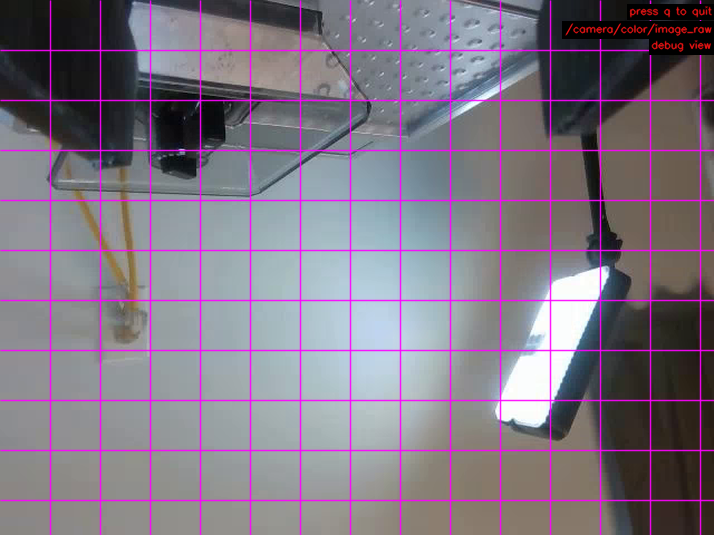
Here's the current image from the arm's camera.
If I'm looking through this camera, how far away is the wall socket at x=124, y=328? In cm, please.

Around 111.9 cm.

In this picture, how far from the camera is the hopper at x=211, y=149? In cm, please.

Around 36.5 cm.

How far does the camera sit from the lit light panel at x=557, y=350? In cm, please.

Around 89.9 cm.

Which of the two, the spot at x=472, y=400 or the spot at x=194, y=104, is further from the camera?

The spot at x=472, y=400.

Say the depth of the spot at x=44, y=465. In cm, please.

Around 105.3 cm.

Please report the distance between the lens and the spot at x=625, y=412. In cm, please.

Around 162.2 cm.

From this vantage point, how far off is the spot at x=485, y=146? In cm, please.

Around 153.7 cm.

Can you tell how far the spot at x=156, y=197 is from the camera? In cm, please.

Around 115.2 cm.

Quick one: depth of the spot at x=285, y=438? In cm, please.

Around 122.5 cm.

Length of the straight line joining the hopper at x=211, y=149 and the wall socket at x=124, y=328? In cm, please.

Around 82.7 cm.

